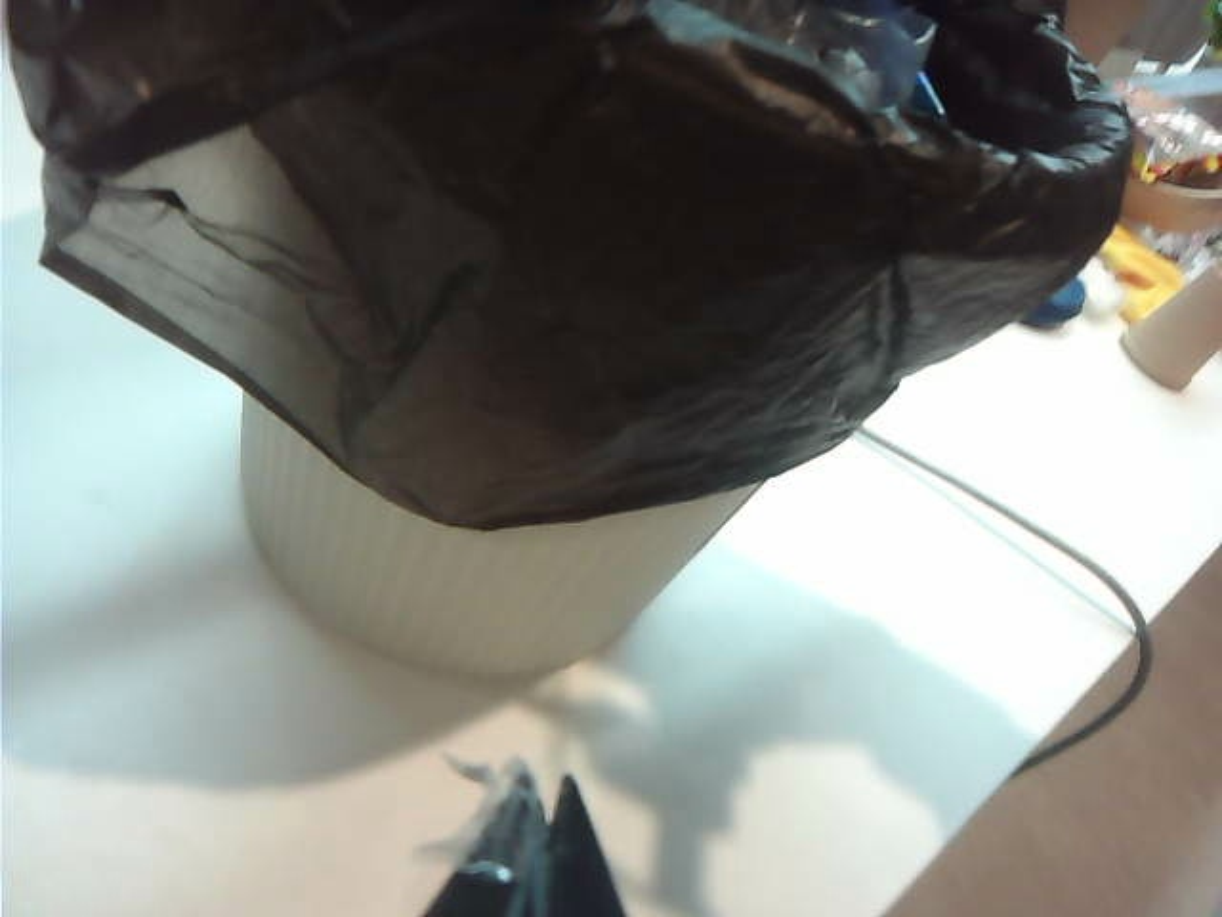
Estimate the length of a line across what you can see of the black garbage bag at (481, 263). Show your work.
Real span ≈ 22.1 cm
Opposite edges: (46, 263), (1081, 263)
Span in the image = 1081 − 46 = 1035 px
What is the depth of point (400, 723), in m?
0.32
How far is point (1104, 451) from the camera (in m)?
0.67
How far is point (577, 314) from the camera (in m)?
0.17
